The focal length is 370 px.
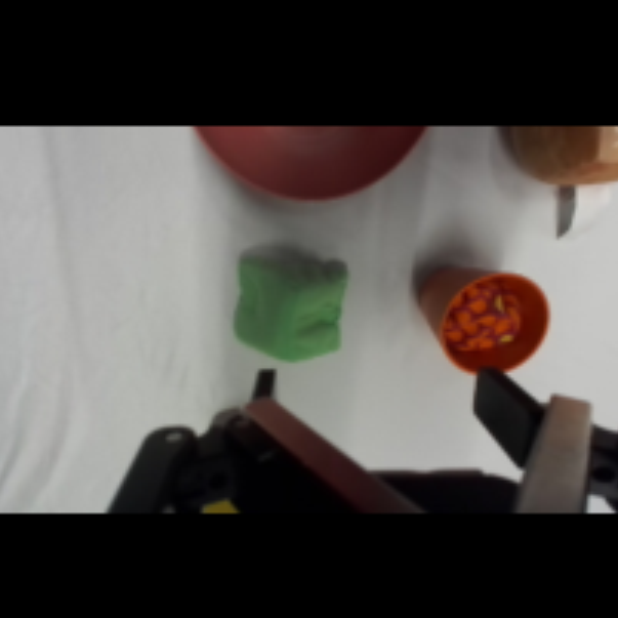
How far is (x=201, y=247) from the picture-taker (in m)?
0.327

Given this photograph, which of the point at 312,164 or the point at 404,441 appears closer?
the point at 312,164

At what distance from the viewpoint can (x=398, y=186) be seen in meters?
0.324

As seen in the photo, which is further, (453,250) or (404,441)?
(404,441)

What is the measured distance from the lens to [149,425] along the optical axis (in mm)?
372

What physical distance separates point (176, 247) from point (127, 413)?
17.8 cm

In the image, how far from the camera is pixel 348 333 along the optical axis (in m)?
0.360

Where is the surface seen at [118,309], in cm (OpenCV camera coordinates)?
(-17.4, 0.0, 33.7)

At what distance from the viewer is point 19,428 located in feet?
1.194

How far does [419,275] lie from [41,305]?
1.131 ft

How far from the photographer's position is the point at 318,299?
314mm

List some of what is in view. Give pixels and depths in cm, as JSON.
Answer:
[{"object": "pink bowl", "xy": [312, 155], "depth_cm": 29.5}, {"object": "orange cup", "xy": [484, 318], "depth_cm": 28.4}, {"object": "green triangle", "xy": [290, 299], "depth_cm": 29.7}]

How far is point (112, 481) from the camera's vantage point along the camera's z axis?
15.25 inches

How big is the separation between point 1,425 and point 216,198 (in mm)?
314

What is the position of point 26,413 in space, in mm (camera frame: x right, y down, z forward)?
(-280, 104, 360)

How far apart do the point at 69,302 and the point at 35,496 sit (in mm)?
229

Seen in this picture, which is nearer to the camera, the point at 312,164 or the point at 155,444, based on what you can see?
the point at 155,444

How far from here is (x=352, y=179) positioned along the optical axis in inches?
10.52
